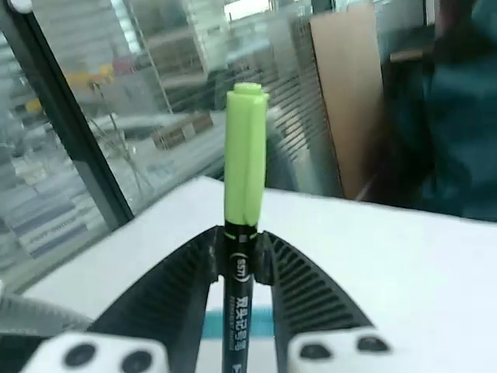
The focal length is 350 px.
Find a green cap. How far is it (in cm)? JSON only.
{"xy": [247, 100], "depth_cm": 10.9}
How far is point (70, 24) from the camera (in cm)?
58.7
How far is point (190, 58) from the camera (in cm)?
76.6
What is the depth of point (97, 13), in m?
0.62
